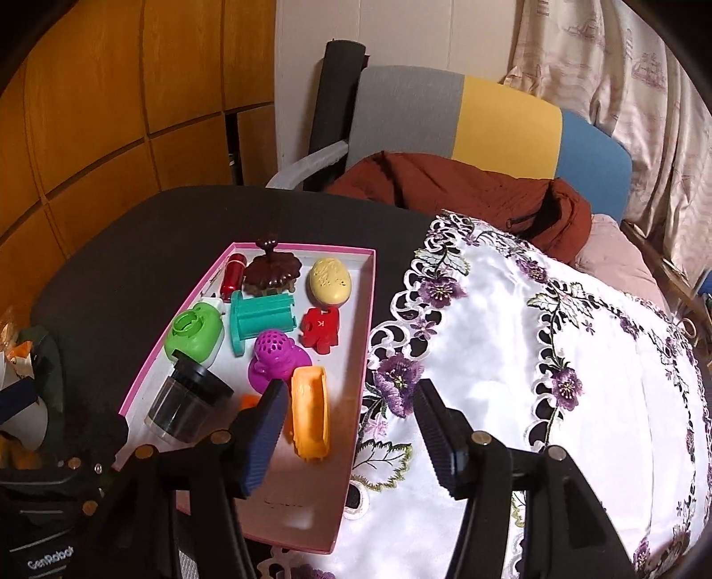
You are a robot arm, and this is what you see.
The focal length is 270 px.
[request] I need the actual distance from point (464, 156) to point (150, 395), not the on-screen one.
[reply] 1017 mm
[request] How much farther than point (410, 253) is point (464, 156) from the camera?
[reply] 399 mm
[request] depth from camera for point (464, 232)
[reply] 407 mm
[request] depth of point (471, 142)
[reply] 733 mm
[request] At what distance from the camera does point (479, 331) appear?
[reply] 272 mm
